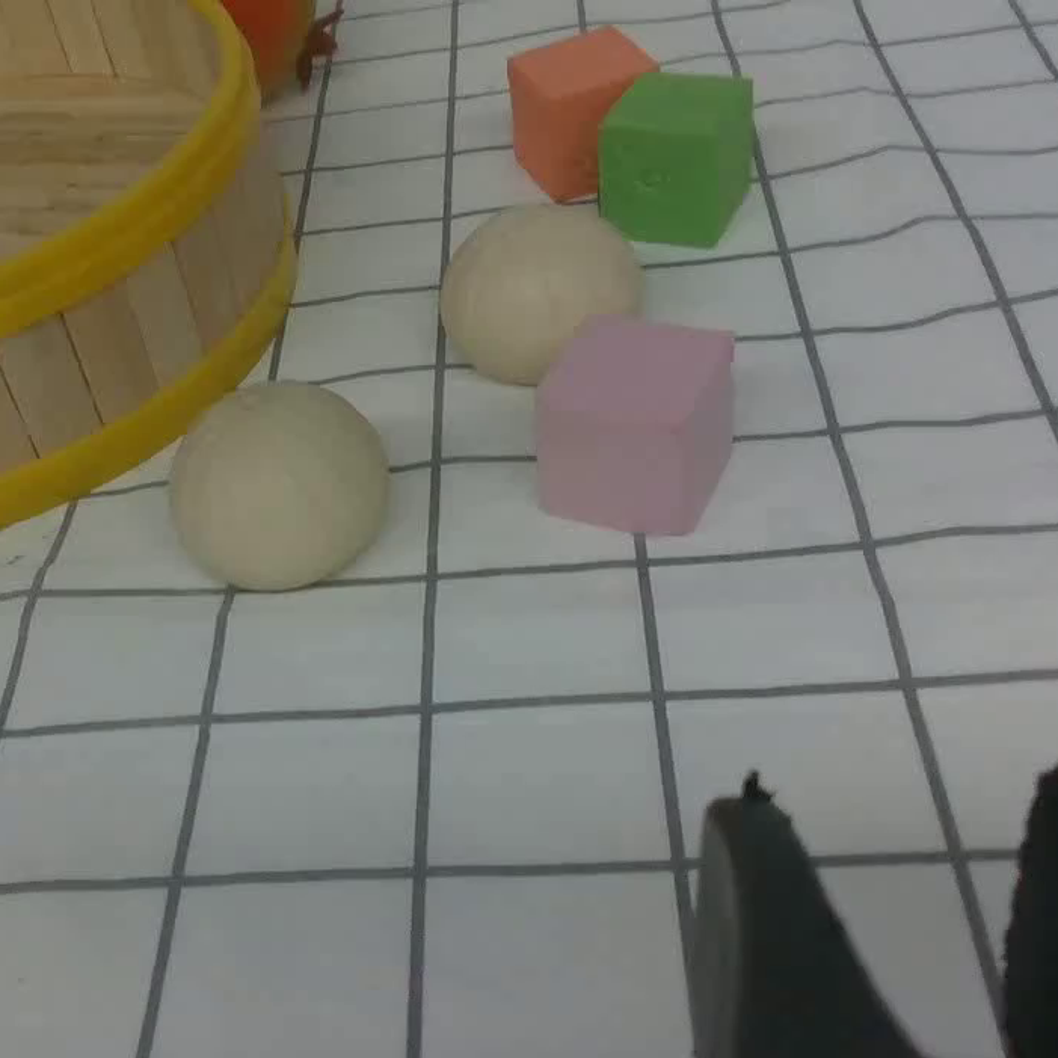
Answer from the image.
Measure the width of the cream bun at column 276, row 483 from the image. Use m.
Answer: 0.053 metres
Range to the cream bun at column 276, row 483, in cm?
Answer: 31.2 centimetres
